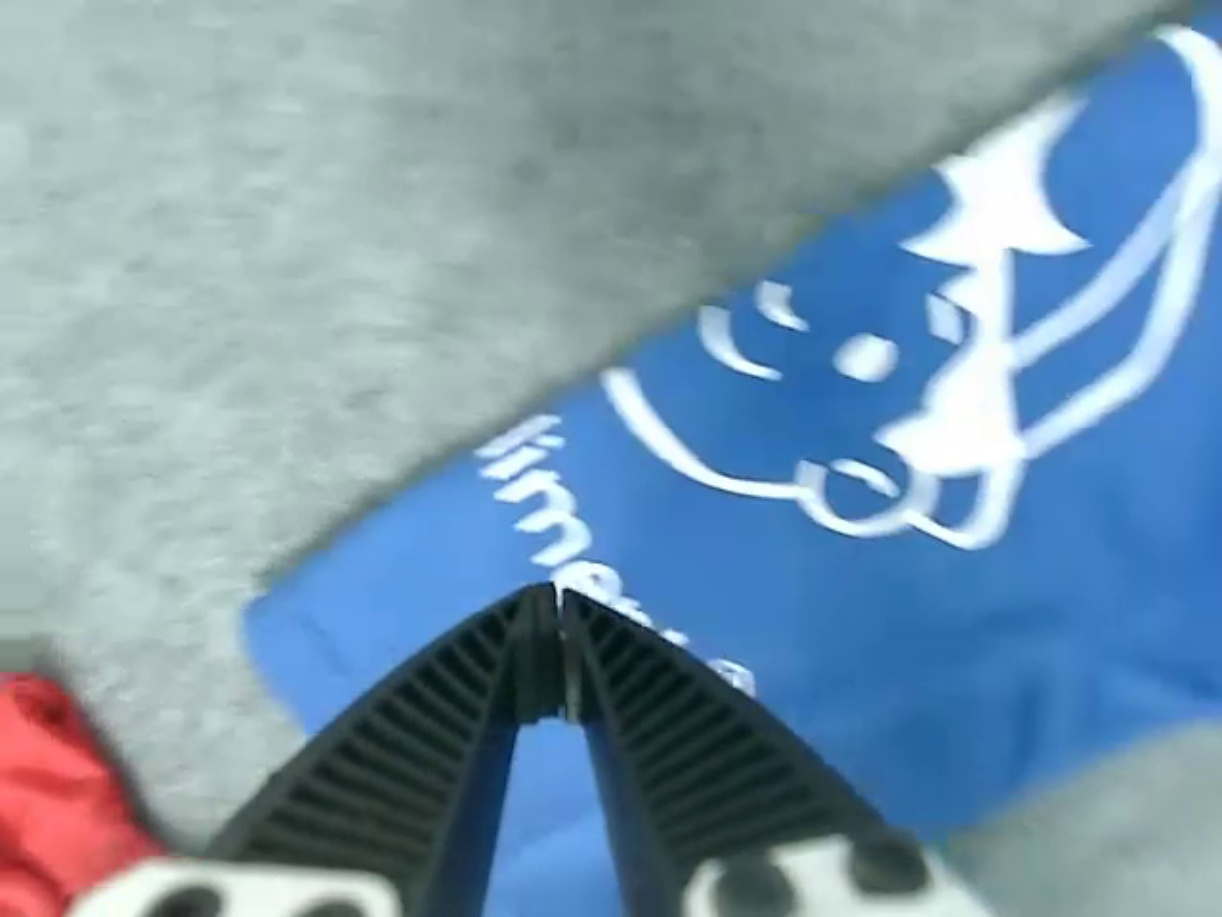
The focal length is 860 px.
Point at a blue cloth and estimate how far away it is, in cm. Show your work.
Position in the image: (905, 486)
Edges: (717, 304), (1005, 801)
Size in pixels = sqrt((1005 - 717)^2 + (801 - 304)^2) = 574 px
Real size ≈ 14.7 cm
Distance = focal length * real size / size in pixels = 860 * 14.7 / 574 = 22.0 cm
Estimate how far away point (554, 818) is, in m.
0.232
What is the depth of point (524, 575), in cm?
21.8
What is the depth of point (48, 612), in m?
0.228
